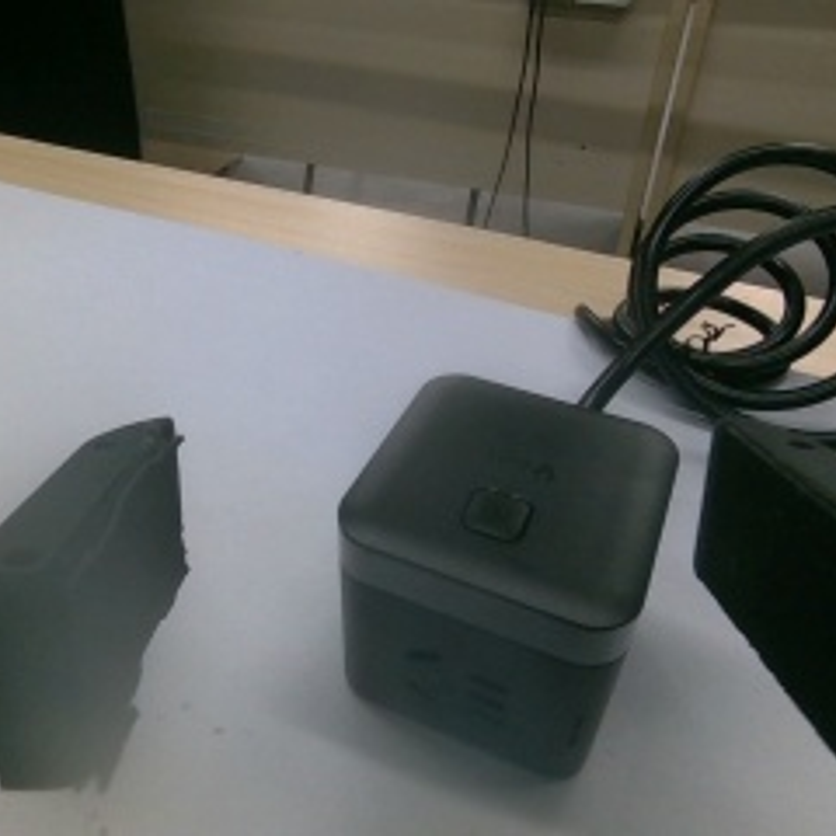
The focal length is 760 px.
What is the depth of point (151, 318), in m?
0.313
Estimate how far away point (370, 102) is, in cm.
145.0
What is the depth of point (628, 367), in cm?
22.2
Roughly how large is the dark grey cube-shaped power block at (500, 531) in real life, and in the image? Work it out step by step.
Actual size: about 7.9 cm
Edges: (429, 726), (549, 399)
Size in pixels = sqrt((549 - 429)^2 + (726 - 399)^2) = 348 px
